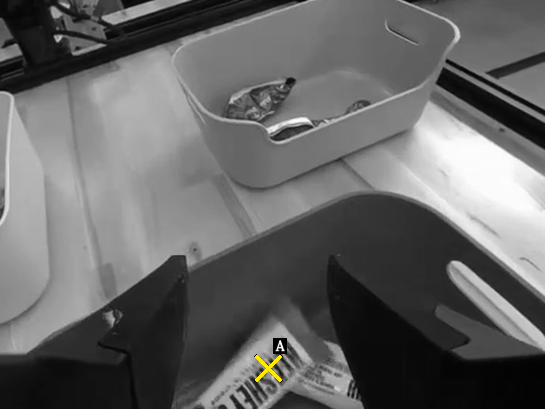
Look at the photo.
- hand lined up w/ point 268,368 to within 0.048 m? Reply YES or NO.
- NO
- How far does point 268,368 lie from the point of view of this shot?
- 0.195 m
